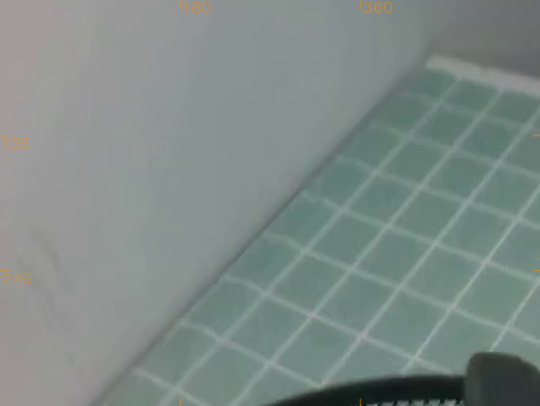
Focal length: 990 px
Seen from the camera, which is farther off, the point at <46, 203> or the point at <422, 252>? The point at <422, 252>.
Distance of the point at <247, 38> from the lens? 64.1 centimeters.
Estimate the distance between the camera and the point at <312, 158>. 74.5 centimeters.
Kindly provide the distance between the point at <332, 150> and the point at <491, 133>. 12.0 centimeters.
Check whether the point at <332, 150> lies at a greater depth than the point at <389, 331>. Yes.
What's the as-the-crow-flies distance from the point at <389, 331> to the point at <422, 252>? 6.9 centimeters.
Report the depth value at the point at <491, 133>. 72.8 centimeters.
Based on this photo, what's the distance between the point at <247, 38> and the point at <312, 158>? 13.5 centimeters.
